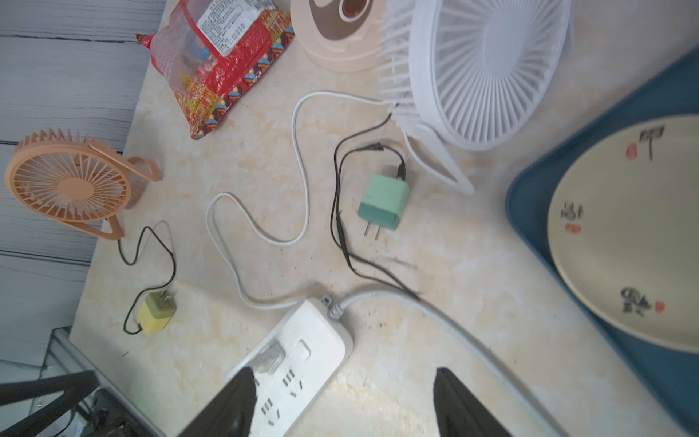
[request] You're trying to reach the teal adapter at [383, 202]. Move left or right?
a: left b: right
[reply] b
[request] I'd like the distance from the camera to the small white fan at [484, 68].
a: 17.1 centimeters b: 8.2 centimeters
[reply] a
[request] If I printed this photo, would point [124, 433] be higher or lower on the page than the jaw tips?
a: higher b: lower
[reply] b
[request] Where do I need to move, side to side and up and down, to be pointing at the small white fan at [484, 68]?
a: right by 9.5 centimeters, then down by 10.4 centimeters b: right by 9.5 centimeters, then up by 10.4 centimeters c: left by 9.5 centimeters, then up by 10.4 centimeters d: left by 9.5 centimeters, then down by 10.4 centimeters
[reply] b
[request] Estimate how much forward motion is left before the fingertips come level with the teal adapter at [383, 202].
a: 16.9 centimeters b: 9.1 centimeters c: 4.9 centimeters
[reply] a
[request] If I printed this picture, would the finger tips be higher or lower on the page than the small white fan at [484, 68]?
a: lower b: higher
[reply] a
